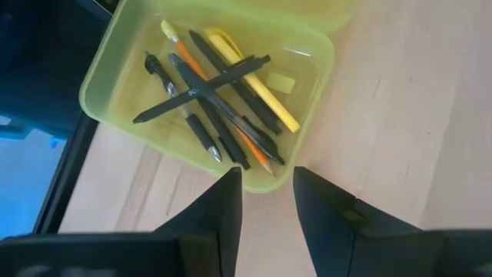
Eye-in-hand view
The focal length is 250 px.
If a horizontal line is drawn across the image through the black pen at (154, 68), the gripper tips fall below it.
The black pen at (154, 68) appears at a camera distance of 25.7 centimeters.
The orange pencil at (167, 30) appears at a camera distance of 26.2 centimeters.
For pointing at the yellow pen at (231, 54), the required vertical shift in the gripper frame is up.
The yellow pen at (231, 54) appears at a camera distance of 23.9 centimeters.
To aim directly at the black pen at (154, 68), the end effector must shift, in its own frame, up.
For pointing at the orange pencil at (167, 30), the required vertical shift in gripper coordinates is up.
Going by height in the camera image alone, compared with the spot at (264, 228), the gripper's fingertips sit higher.
